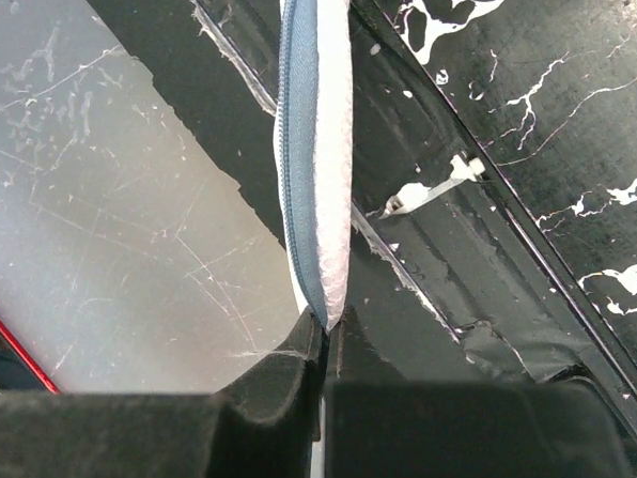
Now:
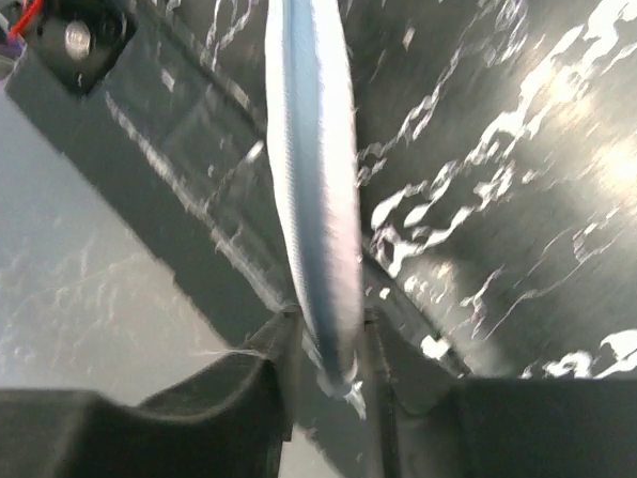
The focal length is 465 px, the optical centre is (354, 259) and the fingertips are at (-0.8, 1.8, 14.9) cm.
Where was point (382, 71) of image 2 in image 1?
out of view
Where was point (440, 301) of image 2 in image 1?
[480, 100]
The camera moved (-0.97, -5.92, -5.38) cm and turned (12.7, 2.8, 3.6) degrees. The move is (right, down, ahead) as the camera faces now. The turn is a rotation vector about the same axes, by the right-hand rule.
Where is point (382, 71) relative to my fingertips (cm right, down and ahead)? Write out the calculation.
Same point in image 1: out of view, so can't triangulate
Depth by eye ≈ 26.5 cm
Right of the camera = (x − centre x) × depth / focal length = (382 − 354) × 26.5 / 465 = 1.6 cm
Down from the camera = (y − centre y) × depth / focal length = (71 − 259) × 26.5 / 465 = -10.7 cm
Offset = (right, down, depth) − fingertips = (1.6, -10.7, 26.5) − (-0.8, 1.8, 14.9) = (2.4, -12.5, 11.6) cm
Is that point where the fingertips would close? no
